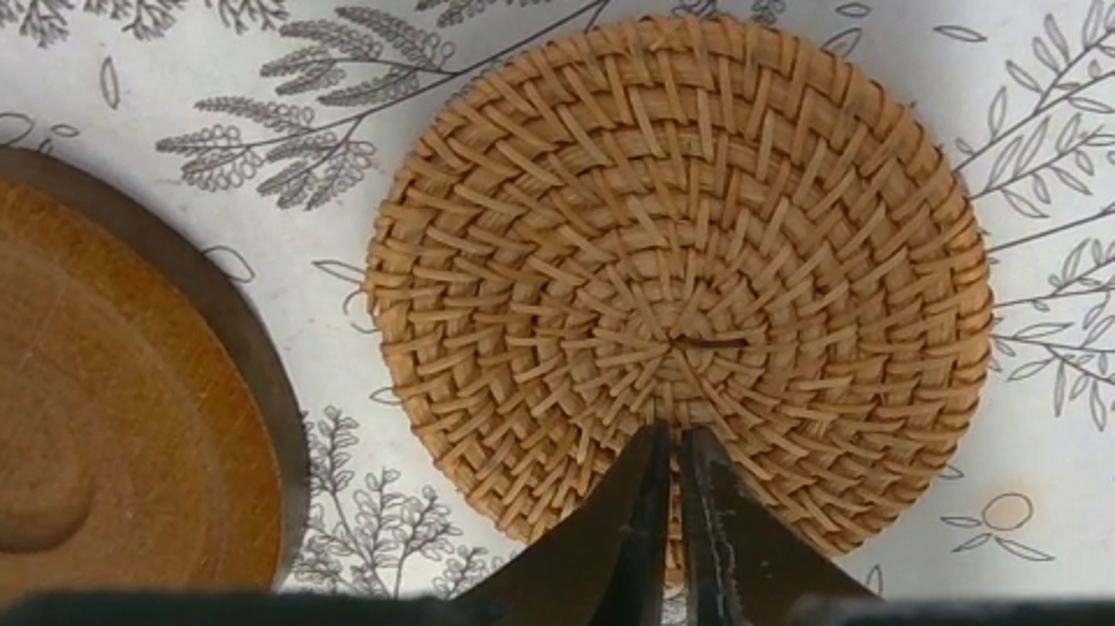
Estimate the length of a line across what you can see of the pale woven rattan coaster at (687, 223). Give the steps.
Real size ~ 9.6 cm
Edges: (370, 267), (988, 295)
Apparent size = sqrt((988 - 370)**2 + (295 - 267)**2) = 619 px
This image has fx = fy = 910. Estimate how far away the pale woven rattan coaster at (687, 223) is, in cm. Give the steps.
Distance from the camera = focal length * real size / apparent size = 910 * 9.6 / 619 = 14.1 cm
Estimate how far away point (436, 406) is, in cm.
14.9
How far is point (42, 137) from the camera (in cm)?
14.2
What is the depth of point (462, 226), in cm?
13.9
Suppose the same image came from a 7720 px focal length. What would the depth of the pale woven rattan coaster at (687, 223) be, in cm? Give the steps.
Distance from the camera = focal length * real size / apparent size = 7720 * 9.6 / 619 = 119.7 cm
